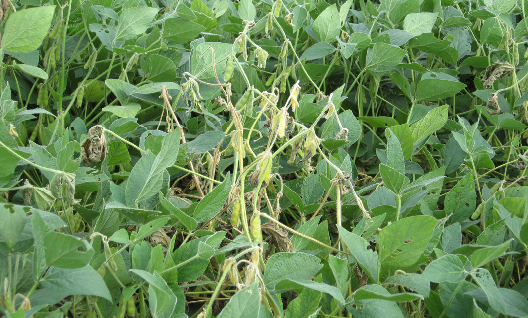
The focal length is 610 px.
From the image, estimate how long the broad green leaf located at (151, 170) really is.
Around 4.4in, longest side.

